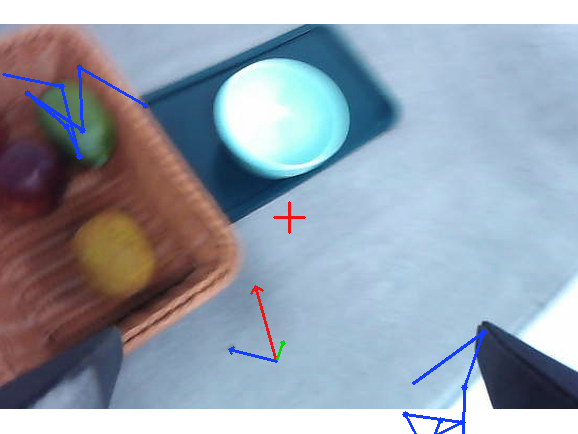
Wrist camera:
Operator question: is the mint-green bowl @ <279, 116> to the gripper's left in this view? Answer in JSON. {"estimate": true}
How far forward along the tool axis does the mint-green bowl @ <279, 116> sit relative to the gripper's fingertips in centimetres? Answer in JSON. {"estimate_cm": 41.0}
